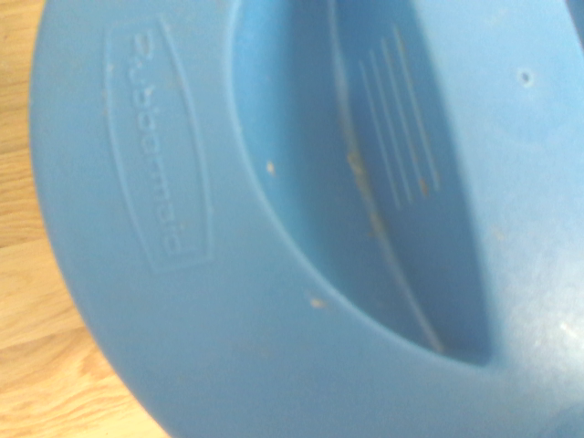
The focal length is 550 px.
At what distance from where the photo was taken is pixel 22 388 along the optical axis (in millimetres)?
282

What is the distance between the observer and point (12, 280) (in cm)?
29.3

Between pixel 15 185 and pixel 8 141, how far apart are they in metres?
0.026

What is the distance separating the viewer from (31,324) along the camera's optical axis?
0.952ft

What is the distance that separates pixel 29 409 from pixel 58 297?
0.057 m

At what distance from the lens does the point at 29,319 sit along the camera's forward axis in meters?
0.290

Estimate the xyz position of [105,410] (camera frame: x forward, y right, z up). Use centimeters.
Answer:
(29.1, -9.8, -10.2)

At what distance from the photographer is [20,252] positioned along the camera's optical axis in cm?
29.7

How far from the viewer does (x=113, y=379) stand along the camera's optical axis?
11.64 inches

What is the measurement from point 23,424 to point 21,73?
0.192 metres

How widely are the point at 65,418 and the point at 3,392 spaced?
0.108 ft

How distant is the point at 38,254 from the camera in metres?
0.300

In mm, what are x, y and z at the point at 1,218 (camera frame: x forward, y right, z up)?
(299, -156, -2)

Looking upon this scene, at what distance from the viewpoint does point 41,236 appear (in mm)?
303

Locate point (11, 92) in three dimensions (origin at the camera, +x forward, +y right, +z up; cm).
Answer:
(31.7, -16.0, 6.9)

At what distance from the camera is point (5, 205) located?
301 mm
